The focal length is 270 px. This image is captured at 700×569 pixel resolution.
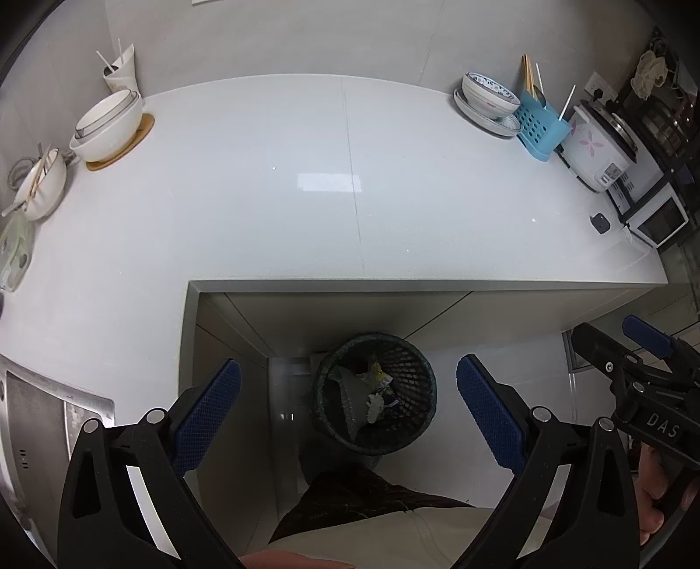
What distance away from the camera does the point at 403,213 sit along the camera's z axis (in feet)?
1.13

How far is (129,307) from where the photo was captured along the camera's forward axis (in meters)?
0.24

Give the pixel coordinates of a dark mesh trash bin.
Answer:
[375,392]

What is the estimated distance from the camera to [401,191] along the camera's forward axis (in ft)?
1.18

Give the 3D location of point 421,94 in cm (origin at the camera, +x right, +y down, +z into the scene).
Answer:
(17.9, -47.0, 51.5)

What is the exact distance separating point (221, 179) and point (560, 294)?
67.9 centimetres

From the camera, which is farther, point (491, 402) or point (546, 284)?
point (546, 284)

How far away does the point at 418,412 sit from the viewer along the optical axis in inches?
23.06

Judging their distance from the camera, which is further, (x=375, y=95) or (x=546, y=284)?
(x=375, y=95)

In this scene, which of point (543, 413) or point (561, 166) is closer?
point (543, 413)

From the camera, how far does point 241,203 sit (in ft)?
1.04

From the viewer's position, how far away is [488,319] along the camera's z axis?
1.960 ft

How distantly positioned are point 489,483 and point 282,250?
4.480 ft

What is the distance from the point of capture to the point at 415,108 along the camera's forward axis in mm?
473

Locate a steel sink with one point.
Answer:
[35,420]

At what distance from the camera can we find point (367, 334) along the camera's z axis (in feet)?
1.99

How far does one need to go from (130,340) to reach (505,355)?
4.657 ft

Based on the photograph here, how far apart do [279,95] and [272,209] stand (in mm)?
325

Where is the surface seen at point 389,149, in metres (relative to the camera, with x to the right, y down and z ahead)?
(0.068, -0.226, 0.396)
